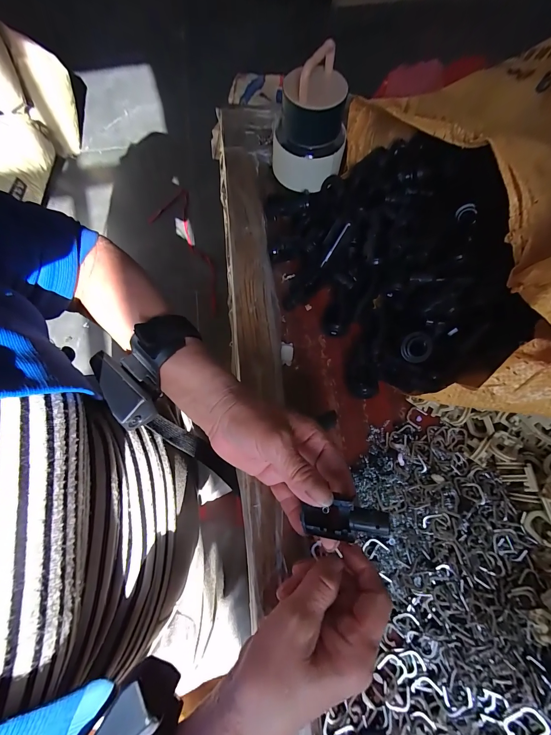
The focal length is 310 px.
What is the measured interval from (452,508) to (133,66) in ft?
7.699

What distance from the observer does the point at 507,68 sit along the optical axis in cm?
35.1

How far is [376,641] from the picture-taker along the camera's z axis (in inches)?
6.91

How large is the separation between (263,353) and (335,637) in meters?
0.214

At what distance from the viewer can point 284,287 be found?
34.6 cm

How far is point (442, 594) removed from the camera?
0.234 m

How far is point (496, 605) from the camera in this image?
0.752 ft

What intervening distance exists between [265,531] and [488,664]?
18.3 centimetres

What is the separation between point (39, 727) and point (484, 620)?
0.897 feet

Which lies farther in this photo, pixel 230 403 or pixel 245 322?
pixel 245 322

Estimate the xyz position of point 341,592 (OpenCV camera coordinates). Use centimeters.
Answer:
(4.4, 14.9, 20.3)

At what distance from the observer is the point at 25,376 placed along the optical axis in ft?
0.561

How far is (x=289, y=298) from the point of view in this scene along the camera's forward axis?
0.335 m

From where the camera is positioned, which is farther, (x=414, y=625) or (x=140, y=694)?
(x=414, y=625)

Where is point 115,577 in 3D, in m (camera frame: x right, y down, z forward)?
(-0.123, 0.162, 0.235)

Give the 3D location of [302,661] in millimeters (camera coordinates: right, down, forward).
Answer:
(15, 160, 166)

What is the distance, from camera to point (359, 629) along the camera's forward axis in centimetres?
17.6

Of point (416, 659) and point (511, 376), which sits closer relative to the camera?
point (511, 376)

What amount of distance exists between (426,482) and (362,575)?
109mm

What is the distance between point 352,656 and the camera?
0.167 m

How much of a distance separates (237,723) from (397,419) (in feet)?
0.778
